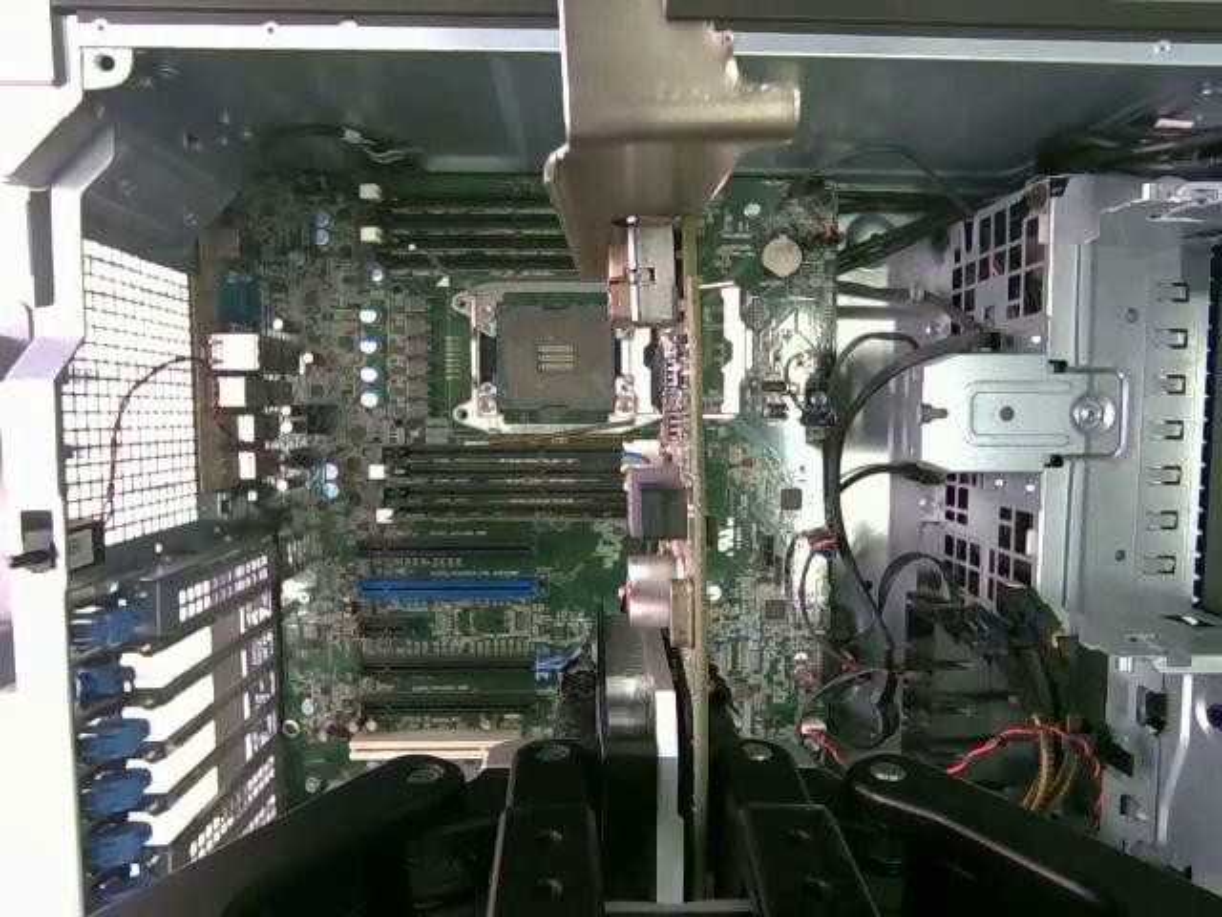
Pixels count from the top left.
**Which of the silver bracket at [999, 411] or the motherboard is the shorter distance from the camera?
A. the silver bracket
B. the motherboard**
A. the silver bracket

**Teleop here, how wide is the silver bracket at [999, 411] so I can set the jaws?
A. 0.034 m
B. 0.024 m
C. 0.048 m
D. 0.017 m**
C. 0.048 m

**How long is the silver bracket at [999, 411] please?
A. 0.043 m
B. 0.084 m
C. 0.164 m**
B. 0.084 m

